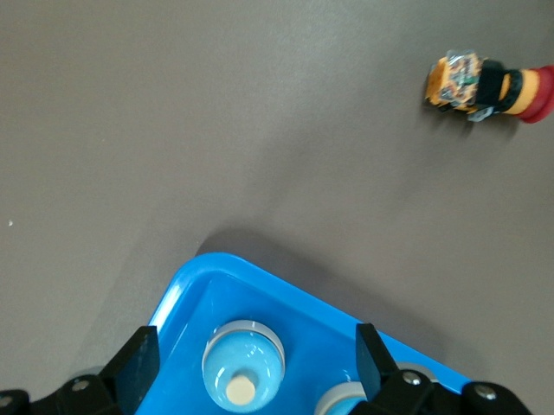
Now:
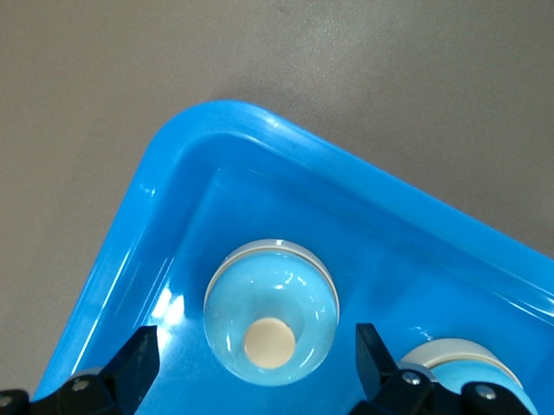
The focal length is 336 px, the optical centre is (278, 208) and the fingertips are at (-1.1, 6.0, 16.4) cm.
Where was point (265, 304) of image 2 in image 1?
[239, 366]
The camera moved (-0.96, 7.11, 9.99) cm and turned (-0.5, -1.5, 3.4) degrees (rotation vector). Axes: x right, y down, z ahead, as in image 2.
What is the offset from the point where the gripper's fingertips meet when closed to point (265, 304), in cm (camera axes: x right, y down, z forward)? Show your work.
Same point in image 1: (239, 366)
Lens distortion: small
With the camera's turn undone = (239, 366) rotated by (0.5, 1.5, -3.4) degrees = (257, 364)
Parallax in y = 364 - 304 = 60 px
Pixels from centre = 364 - 208 = 156 px
Depth = (focal length * move down - pixels from centre * move ahead) / parallax = (336 * 7.11 - 156 * 9.99) / 60 = (2388.96 - 1558.44) / 60 = 830.52 / 60 = 13.8 cm
Right of the camera = (x - centre x) * depth / focal length = (265 - 278) * 13.8 / 336 = -0.5 cm
Down from the camera = (y - centre y) * depth / focal length = (304 - 208) * 13.8 / 336 = 3.9 cm
Offset = (right, down, depth) - fingertips = (-0.5, 3.9, 13.8) - (-1.1, 6.0, 16.4) = (0.6, -2.1, -2.6) cm
Between the fingers? no
